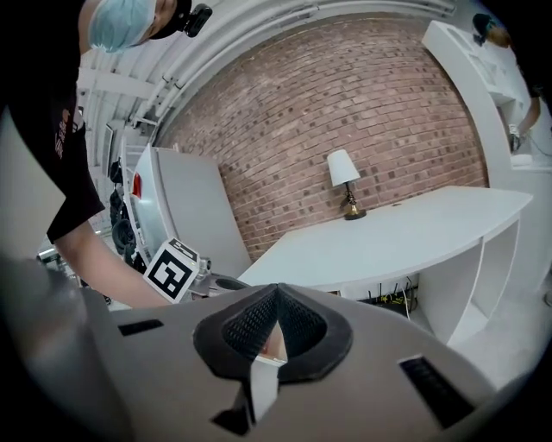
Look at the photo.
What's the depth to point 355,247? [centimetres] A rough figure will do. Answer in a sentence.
By my estimate, point 355,247 is 39 cm from the camera.

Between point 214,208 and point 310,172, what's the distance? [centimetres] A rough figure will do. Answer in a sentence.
Measured in 3D, the distance from point 214,208 to point 310,172 is 73 cm.

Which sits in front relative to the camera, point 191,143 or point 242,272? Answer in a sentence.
Weighing point 191,143 against point 242,272 for camera distance, the nearer is point 242,272.

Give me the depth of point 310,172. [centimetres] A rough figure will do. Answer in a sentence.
The distance from the camera to point 310,172 is 83 cm.

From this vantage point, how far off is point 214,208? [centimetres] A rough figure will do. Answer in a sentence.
The camera is separated from point 214,208 by 89 cm.

